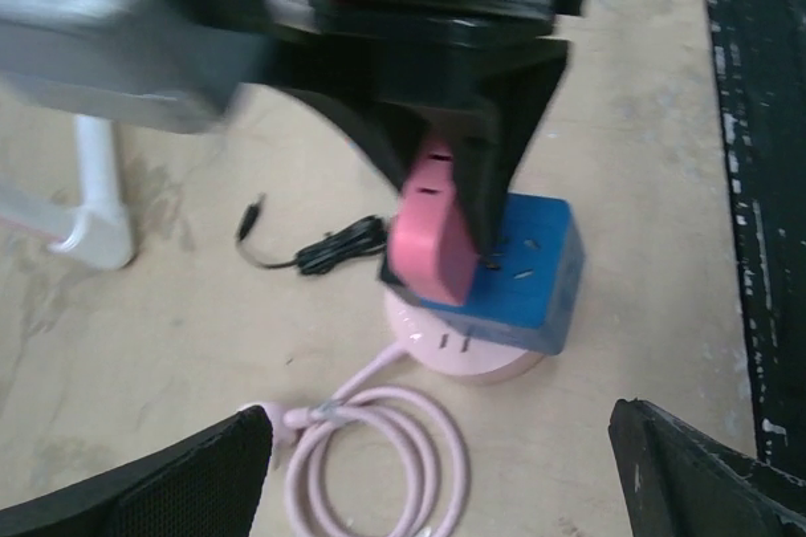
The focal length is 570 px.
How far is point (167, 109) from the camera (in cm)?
8.8
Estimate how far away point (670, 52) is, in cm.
34.8
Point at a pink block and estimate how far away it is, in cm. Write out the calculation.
Position in the image: (435, 257)
Endpoints: (389, 234), (461, 216)
Size in the image = sqrt((461 - 389)**2 + (234 - 216)**2) = 74 px
Real size ~ 2.5 cm
Distance = focal length * real size / size in the image = 570 * 2.5 / 74 = 19.3 cm
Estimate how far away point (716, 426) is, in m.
0.287
